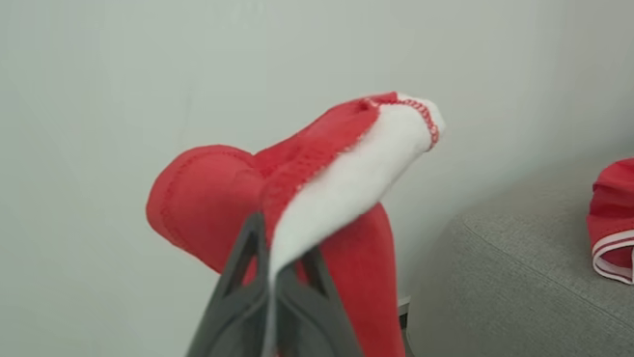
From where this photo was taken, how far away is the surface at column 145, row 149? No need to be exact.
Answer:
~484mm
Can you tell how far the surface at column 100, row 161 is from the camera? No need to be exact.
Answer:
~462mm
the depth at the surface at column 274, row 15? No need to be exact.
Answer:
~515mm
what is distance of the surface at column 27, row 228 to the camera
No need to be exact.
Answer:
~442mm
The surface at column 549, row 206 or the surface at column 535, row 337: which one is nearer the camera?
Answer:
the surface at column 535, row 337
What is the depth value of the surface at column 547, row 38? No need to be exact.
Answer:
~776mm
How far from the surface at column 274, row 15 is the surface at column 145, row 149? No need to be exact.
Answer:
~201mm
